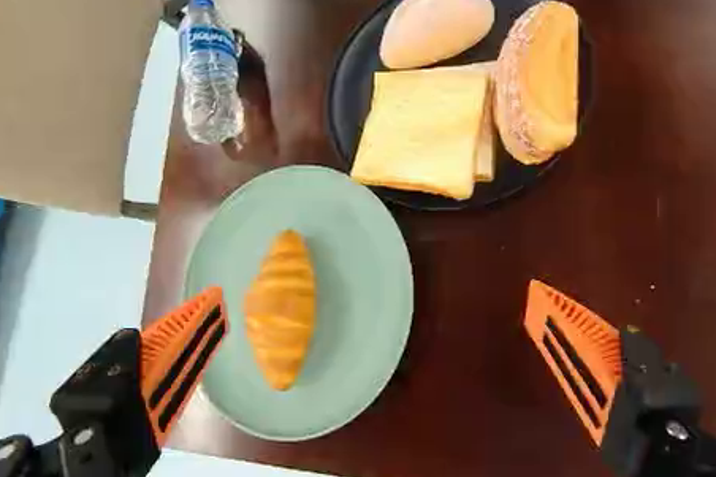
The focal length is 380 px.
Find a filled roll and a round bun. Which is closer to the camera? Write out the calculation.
Filled roll: at (539, 83), depth: about 29.4 cm
Round bun: at (439, 24), depth: about 34.5 cm
Comparison: 29.4 < 34.5
Closer to the camera: filled roll
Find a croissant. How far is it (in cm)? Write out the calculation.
Location: (279, 309)
Edge pixels: (279, 233), (279, 389)
Size in pixels = 389 - 233 = 156 px
Real size: about 14.0 cm
Distance = focal length * real size / size in pixels = 380 * 14.0 / 156 = 34.1 cm
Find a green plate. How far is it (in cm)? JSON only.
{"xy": [369, 336], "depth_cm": 33.9}
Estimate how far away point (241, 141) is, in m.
0.461
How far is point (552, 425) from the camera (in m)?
0.284
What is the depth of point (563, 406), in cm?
28.5
